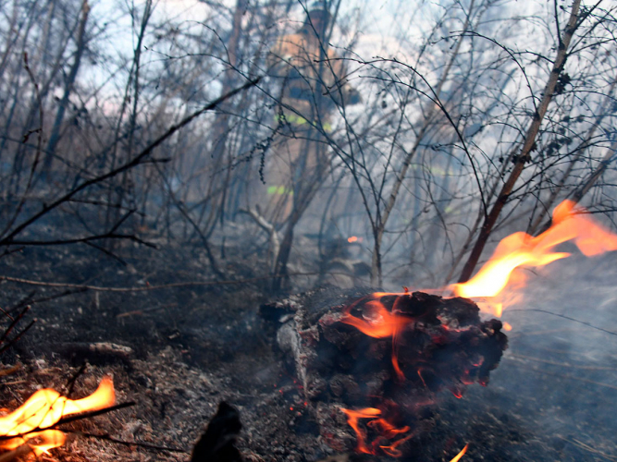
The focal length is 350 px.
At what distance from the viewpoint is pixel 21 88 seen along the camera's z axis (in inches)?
267

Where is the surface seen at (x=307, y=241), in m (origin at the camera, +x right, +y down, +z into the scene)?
(-0.02, 0.32, 10.52)

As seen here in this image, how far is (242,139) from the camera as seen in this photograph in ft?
25.5

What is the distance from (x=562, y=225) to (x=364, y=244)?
919 centimetres

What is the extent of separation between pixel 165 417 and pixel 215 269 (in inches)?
137

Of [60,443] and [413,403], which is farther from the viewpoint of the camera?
[413,403]

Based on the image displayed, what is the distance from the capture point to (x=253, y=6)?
618cm

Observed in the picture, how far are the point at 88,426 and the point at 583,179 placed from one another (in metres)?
4.64

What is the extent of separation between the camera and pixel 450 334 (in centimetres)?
297

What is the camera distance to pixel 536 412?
12.0ft

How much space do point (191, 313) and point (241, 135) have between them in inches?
174

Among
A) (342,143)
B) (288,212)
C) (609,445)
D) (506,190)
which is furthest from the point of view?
(288,212)

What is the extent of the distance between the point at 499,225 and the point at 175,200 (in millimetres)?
4570

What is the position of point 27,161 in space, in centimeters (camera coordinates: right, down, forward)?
(-527, -131, 664)

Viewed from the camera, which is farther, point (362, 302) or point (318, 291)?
point (318, 291)

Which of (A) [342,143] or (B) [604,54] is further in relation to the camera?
(A) [342,143]

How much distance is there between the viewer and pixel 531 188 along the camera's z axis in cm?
275

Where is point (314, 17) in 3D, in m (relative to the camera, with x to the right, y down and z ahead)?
(0.17, -5.60, 9.11)

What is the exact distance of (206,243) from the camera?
610cm

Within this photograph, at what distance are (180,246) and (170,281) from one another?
4.83ft

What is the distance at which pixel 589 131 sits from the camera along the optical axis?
3.48 m

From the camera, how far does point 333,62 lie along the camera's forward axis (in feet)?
24.0

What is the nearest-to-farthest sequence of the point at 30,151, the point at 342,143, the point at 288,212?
1. the point at 342,143
2. the point at 30,151
3. the point at 288,212
